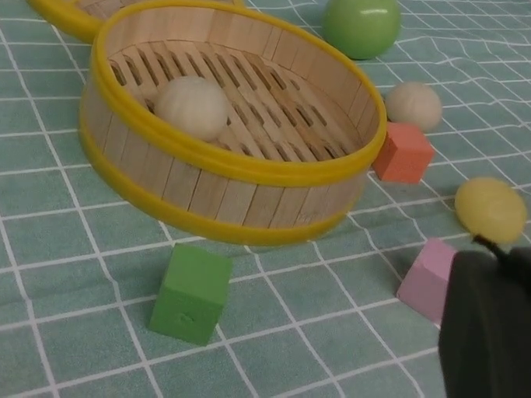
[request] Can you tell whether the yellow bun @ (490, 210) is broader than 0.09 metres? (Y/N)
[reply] N.
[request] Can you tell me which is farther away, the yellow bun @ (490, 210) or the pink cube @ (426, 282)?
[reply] The yellow bun.
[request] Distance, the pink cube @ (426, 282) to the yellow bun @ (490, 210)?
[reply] ~0.110 metres.
